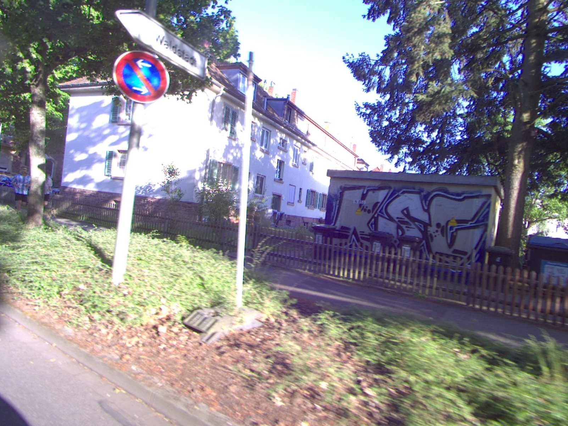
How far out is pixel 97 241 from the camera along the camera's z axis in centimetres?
590

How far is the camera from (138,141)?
1894 centimetres

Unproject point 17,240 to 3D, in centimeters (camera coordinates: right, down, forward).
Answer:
(-447, 45, 623)

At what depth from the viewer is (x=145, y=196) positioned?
18.2 m

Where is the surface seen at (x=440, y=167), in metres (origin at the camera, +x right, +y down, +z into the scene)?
(7.08, -2.00, 15.49)

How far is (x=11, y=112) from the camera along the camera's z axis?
1027 cm

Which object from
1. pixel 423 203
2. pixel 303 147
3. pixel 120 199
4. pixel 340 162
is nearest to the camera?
pixel 423 203

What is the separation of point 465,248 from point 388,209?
2.32 meters

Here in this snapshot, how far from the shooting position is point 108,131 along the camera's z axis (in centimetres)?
1982

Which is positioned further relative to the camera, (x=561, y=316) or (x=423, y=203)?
(x=423, y=203)

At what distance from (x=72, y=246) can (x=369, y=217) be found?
7.62 m

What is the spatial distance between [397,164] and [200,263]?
14202mm

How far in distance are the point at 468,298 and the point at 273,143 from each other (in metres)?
18.0

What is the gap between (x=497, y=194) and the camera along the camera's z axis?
9.63 m

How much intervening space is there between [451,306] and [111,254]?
18.7 ft

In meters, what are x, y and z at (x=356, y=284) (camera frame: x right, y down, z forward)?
(1.56, 1.47, 7.34)

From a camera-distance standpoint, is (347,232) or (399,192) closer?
(399,192)

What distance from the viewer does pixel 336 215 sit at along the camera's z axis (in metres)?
11.1

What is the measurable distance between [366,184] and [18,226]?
870 cm

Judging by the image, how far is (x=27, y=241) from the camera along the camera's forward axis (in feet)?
19.3

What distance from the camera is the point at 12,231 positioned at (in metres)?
6.89

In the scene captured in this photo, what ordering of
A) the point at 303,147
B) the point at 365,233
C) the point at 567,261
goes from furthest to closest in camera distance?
the point at 303,147, the point at 365,233, the point at 567,261

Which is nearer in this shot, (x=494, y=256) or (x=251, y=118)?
(x=251, y=118)
